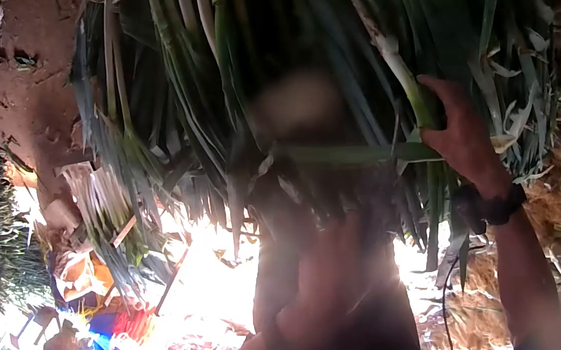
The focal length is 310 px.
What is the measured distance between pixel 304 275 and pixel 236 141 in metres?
0.26

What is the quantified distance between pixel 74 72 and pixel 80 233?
813mm

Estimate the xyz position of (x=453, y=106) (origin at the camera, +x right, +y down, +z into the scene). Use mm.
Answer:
(214, -81, 337)

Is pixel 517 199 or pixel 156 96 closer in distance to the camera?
pixel 517 199

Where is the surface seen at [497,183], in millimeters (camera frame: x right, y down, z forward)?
(253, 18, 302)

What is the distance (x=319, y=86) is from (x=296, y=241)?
1.023 ft

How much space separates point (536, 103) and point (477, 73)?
0.676ft

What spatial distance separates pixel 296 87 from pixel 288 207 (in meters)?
0.24

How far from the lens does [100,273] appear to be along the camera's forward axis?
1.68 m

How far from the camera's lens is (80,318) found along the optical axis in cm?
172.0

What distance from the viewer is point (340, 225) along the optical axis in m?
0.38

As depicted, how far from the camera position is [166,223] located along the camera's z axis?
59.68 inches

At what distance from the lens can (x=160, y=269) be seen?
126.2cm

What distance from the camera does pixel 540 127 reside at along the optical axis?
0.51 meters

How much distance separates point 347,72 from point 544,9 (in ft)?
1.49

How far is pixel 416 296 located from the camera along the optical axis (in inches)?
61.60

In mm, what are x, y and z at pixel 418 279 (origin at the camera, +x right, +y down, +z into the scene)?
(730, 600, 1518)

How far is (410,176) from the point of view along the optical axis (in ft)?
1.68

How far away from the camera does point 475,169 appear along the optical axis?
32.4cm
